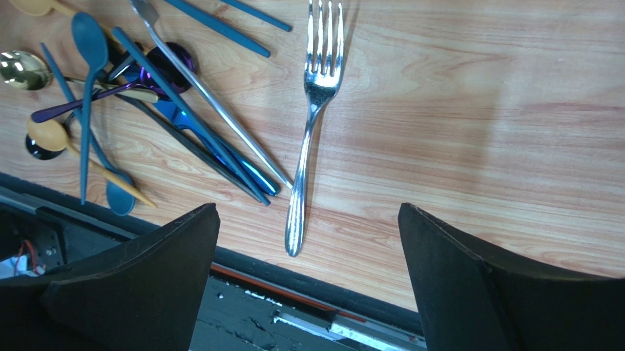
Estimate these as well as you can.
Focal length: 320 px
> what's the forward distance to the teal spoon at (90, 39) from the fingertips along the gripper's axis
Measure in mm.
174 mm.
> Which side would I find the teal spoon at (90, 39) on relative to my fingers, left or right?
Left.
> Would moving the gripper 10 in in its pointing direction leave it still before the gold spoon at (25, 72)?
No.
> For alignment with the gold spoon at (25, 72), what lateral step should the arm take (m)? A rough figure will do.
0.28 m to the left.
